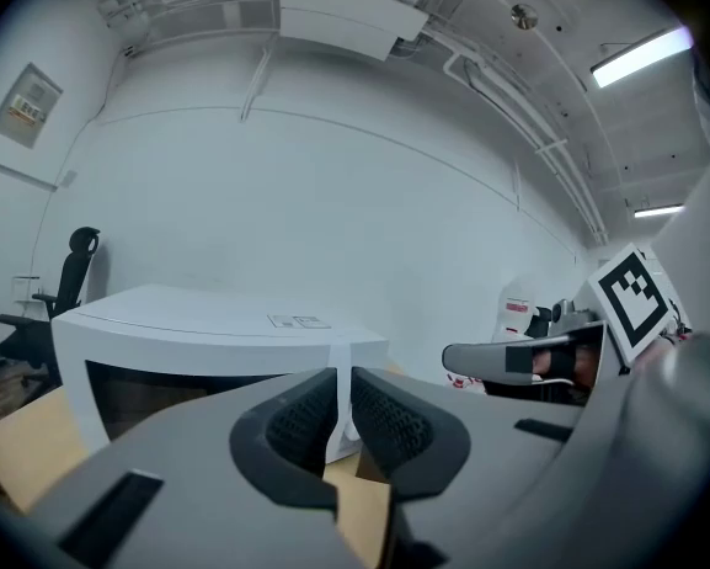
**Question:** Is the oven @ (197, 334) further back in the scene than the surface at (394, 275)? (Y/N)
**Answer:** N.

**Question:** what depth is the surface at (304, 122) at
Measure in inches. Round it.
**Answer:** 41 in.

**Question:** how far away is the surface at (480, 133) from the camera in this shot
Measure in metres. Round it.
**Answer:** 1.59 m.

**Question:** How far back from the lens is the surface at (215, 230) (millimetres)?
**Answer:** 937 mm.

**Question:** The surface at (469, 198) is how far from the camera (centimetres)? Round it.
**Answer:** 151 cm.

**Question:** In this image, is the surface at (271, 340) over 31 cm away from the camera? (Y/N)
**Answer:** N.

